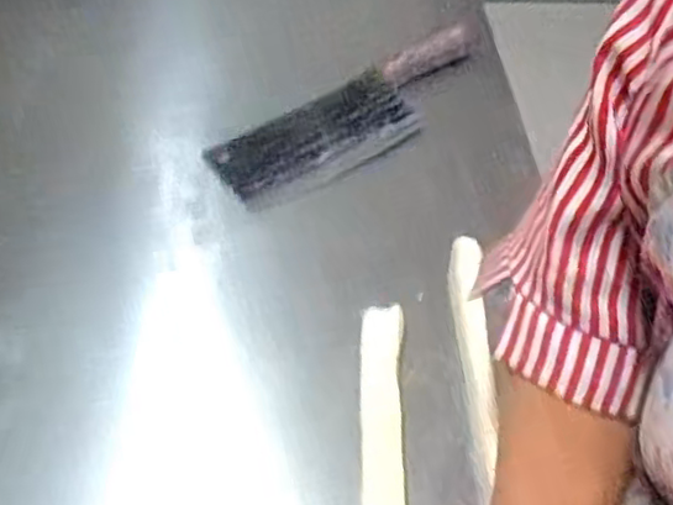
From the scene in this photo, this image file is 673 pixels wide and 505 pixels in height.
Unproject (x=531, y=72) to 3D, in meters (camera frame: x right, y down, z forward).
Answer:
(0.190, -0.175, 0.755)

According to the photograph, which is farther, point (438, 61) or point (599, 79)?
point (438, 61)

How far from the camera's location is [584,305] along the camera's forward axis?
1.083ft

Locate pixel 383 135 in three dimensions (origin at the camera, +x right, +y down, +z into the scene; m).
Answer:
(0.042, -0.102, 0.686)

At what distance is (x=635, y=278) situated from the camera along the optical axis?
32.4cm

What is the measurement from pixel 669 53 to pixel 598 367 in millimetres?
141

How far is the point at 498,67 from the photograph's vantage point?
752 mm

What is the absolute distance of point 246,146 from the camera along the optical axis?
2.218ft

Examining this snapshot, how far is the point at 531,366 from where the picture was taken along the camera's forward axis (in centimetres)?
34.8

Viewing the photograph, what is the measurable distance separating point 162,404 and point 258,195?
0.561 ft

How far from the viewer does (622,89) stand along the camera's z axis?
0.970 feet

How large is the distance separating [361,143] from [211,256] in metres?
0.160

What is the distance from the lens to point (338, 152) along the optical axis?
2.194ft

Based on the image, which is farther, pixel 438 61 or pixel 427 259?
pixel 438 61

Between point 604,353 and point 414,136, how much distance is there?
0.389 m

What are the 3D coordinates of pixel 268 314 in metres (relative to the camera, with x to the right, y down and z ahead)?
(-0.049, 0.045, 0.615)

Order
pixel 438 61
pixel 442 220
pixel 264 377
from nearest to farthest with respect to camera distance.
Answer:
pixel 264 377, pixel 442 220, pixel 438 61

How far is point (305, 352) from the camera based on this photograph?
61.5 cm

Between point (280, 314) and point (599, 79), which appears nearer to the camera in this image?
point (599, 79)

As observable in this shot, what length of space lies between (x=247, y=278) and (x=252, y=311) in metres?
0.025

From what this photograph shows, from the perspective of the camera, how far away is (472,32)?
0.748 meters

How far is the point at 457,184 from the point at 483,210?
1.24 inches

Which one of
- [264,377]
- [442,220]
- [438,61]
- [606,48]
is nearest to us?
[606,48]
